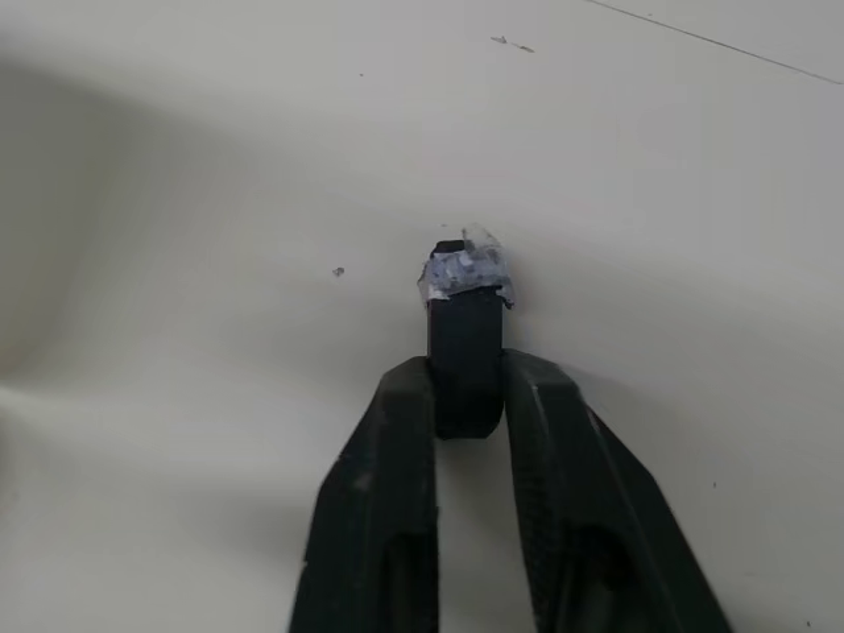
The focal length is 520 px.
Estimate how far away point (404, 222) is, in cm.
11.1
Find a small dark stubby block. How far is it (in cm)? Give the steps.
Position in the image: (464, 322)
Edges: (465, 292), (465, 437)
Apparent size = 437 - 292 = 145 px
Physical size ≈ 2.6 cm
Depth = focal length × physical size / apparent size = 520 × 2.6 / 145 = 9.3 cm
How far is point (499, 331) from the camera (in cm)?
9.3
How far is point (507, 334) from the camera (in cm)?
10.8
